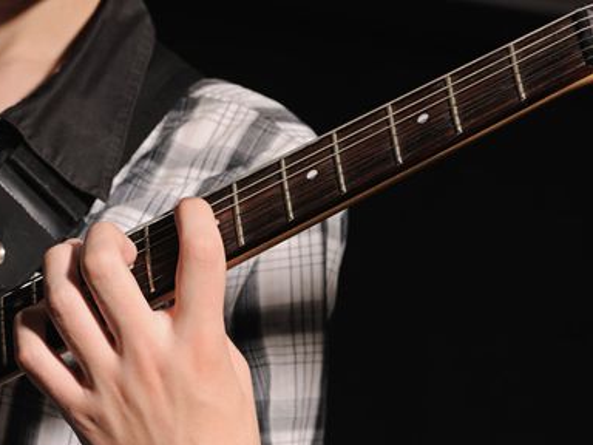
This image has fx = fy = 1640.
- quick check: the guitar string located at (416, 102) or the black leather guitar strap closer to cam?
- Pretty sure it's the guitar string.
